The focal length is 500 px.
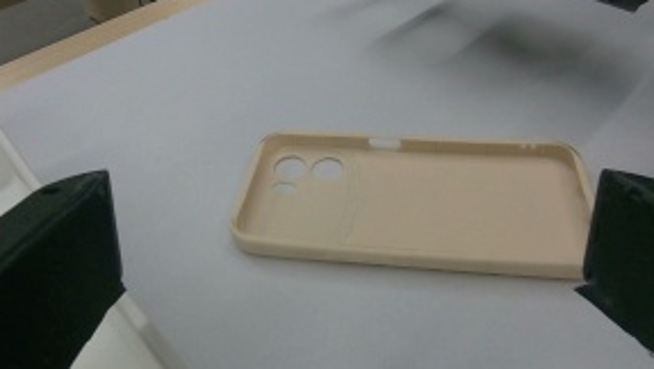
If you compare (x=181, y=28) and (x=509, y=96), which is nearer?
(x=509, y=96)

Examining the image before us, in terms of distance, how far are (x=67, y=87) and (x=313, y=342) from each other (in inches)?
11.29

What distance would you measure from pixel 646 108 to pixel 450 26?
153mm

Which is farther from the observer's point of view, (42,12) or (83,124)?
(42,12)

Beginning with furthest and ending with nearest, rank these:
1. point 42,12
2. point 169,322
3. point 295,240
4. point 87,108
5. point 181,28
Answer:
point 42,12
point 181,28
point 87,108
point 295,240
point 169,322

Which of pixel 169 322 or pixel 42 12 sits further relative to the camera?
pixel 42 12

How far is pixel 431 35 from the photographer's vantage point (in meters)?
0.382

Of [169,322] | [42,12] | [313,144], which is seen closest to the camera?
[169,322]

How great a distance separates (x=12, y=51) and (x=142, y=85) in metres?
2.007

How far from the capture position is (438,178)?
10.43 inches

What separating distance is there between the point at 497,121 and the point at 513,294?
0.403 ft

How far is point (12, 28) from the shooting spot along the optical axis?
82.39 inches

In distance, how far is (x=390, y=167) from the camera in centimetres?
27.4

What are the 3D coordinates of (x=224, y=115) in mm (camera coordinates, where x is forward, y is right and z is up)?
(324, -68, 46)

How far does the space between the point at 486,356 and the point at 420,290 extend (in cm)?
3.7

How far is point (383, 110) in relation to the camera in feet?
1.032

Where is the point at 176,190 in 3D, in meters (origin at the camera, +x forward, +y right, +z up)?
(0.273, -0.084, -0.003)

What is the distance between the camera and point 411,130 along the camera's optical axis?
0.297 meters

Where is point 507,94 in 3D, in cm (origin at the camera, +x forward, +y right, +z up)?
(31.7, 11.5, 5.8)

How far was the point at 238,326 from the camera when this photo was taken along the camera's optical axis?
209 millimetres

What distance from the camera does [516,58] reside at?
1.147ft

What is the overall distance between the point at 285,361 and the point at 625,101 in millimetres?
256

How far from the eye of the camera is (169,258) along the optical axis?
238 millimetres
